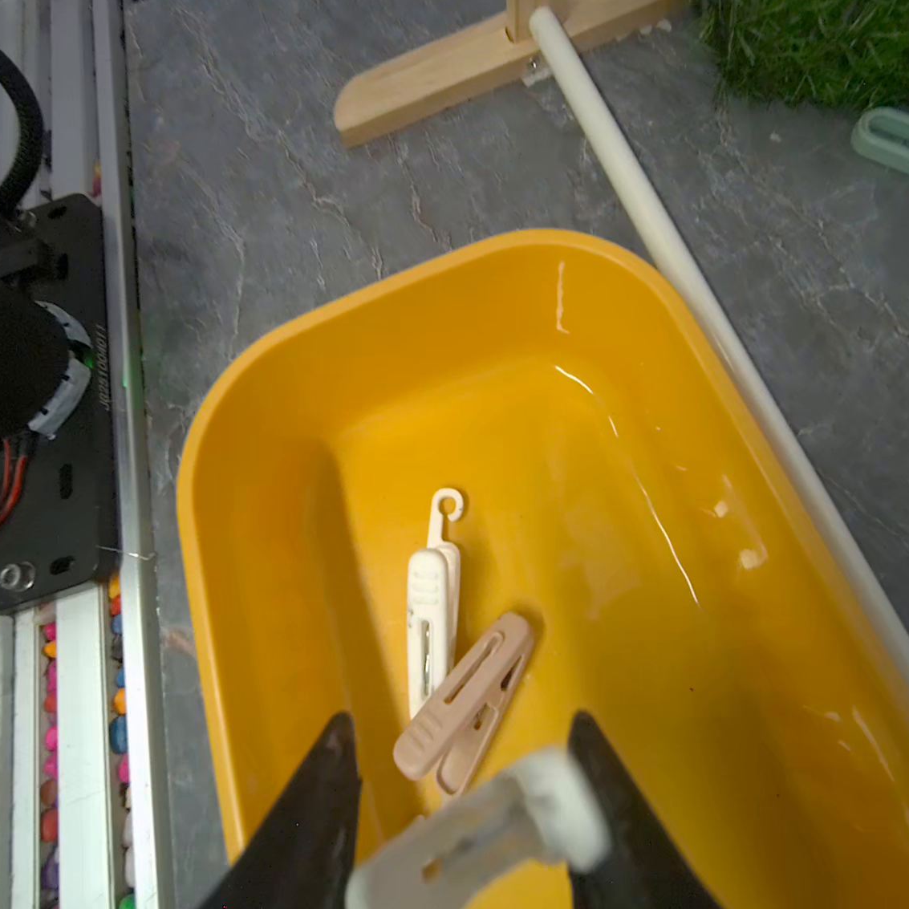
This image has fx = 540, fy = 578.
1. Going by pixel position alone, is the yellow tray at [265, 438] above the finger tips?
Yes.
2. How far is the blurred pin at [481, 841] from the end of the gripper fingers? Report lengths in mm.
Around 13 mm, I'd say.
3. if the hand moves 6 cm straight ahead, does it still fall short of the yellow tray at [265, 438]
yes
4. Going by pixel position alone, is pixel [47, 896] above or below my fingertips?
In the image, pixel [47, 896] is below the fingertips.
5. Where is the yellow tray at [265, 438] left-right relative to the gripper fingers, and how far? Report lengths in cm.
Should be 6.9 cm left.
